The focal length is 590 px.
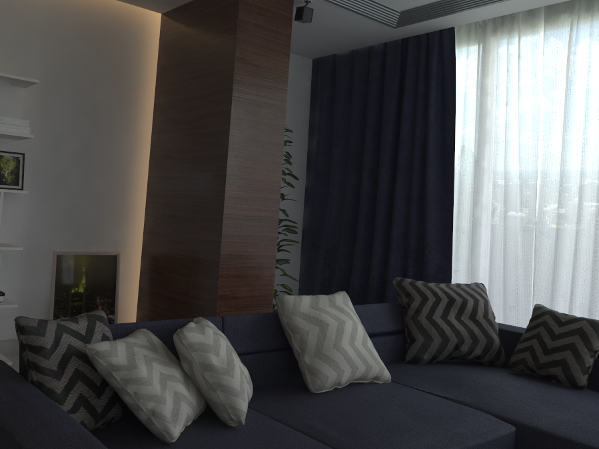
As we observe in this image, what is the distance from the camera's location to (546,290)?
3929 millimetres

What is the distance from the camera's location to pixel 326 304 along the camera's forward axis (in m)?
2.79

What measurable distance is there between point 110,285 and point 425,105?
110 inches

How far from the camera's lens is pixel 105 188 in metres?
4.36

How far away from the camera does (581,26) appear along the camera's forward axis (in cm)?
374

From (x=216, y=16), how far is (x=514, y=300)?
9.12 ft

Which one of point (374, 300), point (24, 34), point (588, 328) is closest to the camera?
point (588, 328)

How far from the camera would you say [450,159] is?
14.4 ft

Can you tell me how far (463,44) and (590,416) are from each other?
9.42ft

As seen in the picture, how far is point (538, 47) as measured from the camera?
3.96m

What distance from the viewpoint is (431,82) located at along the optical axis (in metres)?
4.48

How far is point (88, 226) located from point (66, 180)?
38cm

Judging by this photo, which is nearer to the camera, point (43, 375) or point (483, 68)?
point (43, 375)

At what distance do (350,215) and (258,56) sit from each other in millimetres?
1801

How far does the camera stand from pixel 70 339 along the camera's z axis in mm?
1929

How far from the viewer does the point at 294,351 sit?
2639mm

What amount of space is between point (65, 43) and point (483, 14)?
2966mm

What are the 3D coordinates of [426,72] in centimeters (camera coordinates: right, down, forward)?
(101, -120, 459)

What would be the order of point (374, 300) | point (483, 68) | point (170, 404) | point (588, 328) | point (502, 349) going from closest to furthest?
point (170, 404), point (588, 328), point (502, 349), point (483, 68), point (374, 300)

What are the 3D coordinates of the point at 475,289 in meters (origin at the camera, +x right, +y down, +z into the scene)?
(1.02, 0.37, 3.48)

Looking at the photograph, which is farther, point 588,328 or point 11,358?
point 11,358

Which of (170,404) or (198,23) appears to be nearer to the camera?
(170,404)

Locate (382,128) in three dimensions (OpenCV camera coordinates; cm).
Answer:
(68, -79, 482)
